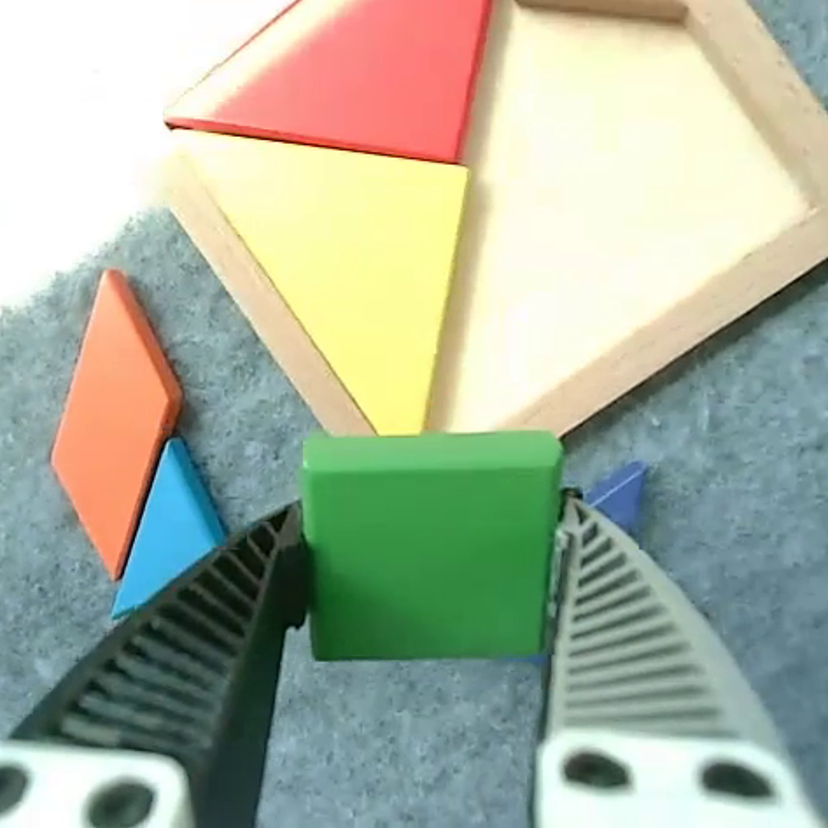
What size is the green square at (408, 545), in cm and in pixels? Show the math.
Actual size: about 3.5 cm
Opposite edges: (311, 548), (552, 543)
Size in the image = sqrt((552 - 311)^2 + (548 - 543)^2) = 241 px
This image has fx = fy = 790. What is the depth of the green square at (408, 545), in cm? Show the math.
Distance = focal length * actual size / size in the image = 790 * 3.5 / 241 = 11.5 cm
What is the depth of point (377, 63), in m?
0.172
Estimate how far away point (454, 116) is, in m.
0.170
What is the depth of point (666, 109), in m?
0.170
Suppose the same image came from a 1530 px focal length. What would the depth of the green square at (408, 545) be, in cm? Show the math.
Distance = focal length * actual size / size in the image = 1530 * 3.5 / 241 = 22.2 cm
